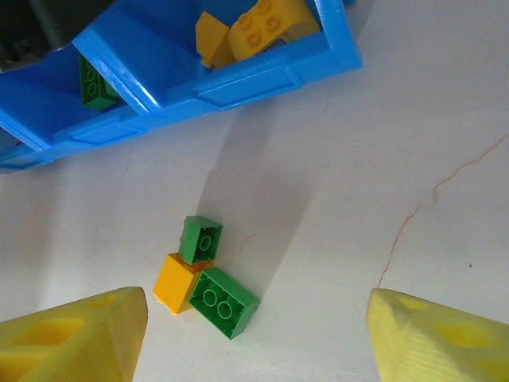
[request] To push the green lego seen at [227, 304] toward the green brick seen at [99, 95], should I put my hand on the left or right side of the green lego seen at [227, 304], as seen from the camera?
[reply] right
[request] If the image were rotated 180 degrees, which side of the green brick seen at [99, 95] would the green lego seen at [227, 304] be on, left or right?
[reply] left
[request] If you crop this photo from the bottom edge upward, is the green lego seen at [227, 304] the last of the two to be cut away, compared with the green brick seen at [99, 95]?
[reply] no
